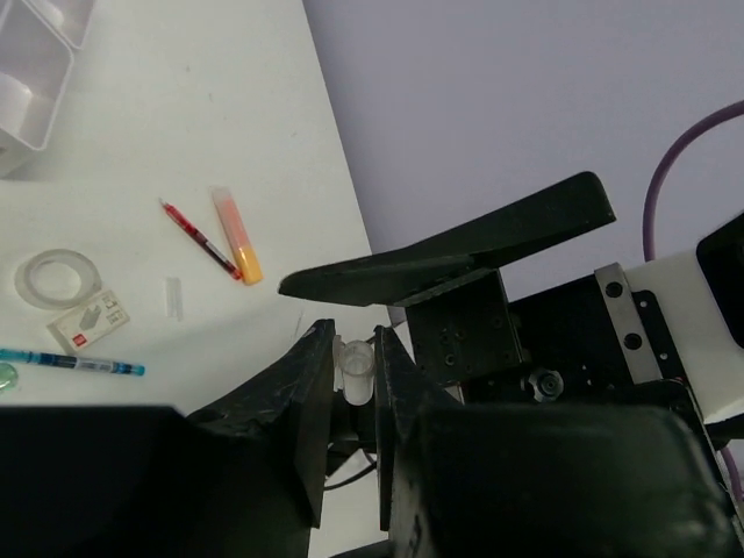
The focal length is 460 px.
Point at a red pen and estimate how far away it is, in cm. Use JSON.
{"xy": [174, 214], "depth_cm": 47.2}
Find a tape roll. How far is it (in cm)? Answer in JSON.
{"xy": [88, 276], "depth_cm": 38.0}
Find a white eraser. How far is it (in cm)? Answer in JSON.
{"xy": [91, 320], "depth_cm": 37.4}
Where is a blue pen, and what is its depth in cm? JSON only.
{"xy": [44, 359], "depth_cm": 34.8}
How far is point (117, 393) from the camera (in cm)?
39.6
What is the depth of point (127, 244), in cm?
42.8
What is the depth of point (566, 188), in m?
0.170
